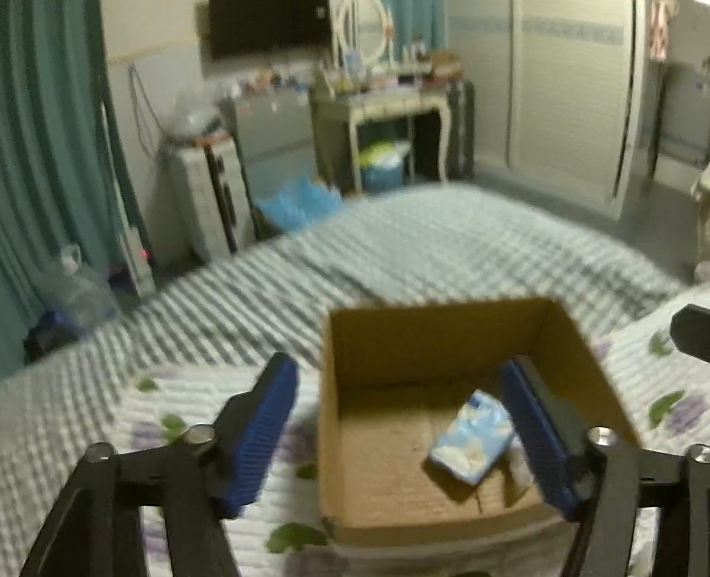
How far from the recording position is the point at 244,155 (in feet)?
5.214

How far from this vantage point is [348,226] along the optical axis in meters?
0.631

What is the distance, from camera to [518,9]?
1.703m

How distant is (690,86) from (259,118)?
10.257ft

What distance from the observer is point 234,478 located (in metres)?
0.074

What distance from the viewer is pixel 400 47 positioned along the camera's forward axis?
2111mm

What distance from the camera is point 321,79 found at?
188.8 centimetres

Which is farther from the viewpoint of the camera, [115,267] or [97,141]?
[115,267]

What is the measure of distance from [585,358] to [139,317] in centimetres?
52.9

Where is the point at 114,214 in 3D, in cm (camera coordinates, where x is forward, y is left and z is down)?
(165.0, 127.2, -35.6)

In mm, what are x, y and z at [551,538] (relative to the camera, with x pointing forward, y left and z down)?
(230, -154, 214)

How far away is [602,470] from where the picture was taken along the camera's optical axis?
62mm

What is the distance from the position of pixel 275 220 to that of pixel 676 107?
10.128 ft

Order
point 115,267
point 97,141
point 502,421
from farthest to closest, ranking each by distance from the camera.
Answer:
point 115,267, point 97,141, point 502,421

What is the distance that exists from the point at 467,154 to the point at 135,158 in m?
2.097

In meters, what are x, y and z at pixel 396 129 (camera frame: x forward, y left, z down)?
(2.335, -0.263, -1.054)

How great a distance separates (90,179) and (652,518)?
2241 mm

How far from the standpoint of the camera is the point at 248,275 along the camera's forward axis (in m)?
0.527

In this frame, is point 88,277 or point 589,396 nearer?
point 589,396

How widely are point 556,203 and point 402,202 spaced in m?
1.860

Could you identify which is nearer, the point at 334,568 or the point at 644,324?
the point at 334,568

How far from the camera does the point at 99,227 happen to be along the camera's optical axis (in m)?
1.686

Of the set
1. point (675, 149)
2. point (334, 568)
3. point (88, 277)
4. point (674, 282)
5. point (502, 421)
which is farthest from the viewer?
point (675, 149)
